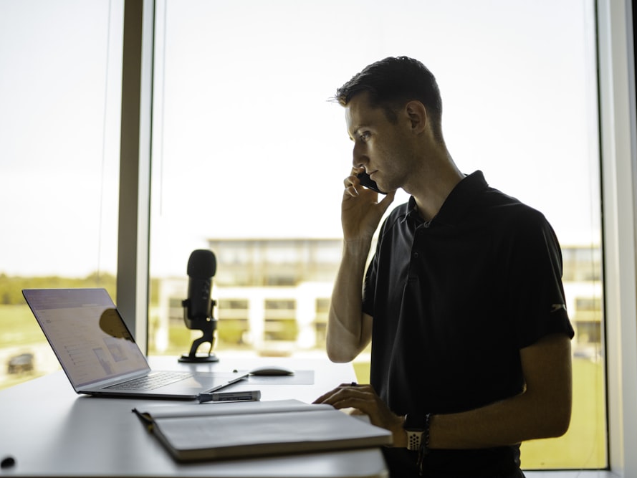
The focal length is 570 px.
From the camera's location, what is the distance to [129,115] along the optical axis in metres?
2.27

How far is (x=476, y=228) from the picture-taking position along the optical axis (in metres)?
1.42

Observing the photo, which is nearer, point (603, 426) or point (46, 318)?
point (46, 318)

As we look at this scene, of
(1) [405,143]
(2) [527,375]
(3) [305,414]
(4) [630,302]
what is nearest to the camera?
(3) [305,414]

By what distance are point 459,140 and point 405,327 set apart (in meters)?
1.17

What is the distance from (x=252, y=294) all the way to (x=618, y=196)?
157 cm

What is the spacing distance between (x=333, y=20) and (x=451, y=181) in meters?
1.24

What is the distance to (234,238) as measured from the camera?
2441 mm

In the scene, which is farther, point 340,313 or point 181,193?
point 181,193

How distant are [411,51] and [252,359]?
145 cm

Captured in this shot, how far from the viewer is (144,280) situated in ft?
7.73

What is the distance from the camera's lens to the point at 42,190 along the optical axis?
1.90 meters

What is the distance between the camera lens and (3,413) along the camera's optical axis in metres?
1.09

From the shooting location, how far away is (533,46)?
2465 mm

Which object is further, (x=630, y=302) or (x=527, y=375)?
(x=630, y=302)

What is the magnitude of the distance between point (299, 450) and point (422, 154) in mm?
1032

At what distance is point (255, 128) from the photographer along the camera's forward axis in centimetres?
246

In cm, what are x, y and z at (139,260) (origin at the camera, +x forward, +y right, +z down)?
(227, -72, 9)

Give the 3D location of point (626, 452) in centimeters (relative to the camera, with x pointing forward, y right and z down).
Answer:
(227, 123, 85)

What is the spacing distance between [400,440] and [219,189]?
1.55 metres

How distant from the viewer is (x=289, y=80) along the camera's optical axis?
8.13ft

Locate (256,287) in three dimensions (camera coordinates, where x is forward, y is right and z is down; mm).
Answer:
(2464, -269, 209)

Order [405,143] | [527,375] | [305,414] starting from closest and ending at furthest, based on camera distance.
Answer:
[305,414]
[527,375]
[405,143]
